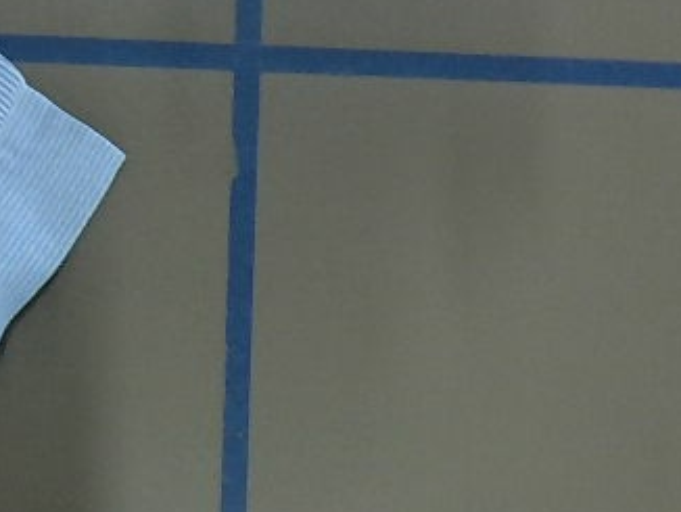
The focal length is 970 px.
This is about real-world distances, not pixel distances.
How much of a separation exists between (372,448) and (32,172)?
16.3cm

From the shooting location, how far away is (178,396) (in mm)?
357

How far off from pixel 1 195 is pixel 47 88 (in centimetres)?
4.4

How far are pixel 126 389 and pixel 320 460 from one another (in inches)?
3.06

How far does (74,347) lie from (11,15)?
12.6cm

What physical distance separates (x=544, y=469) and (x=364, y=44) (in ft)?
0.572

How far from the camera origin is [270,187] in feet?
1.194

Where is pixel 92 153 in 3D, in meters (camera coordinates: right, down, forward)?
(-0.092, -0.038, 0.357)

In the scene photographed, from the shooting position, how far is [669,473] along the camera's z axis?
0.372m

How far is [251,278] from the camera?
0.362m

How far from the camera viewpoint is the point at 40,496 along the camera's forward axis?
35.0 centimetres

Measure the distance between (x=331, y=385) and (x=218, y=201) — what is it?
81 mm

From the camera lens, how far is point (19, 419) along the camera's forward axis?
1.154 ft

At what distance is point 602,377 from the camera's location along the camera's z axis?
371mm

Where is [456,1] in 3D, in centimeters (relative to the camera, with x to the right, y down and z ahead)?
(4.3, -9.6, 37.4)

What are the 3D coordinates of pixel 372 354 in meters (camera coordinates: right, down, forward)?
(0.012, 0.037, 0.364)

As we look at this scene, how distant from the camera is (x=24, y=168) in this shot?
355mm

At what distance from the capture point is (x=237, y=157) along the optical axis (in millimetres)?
364
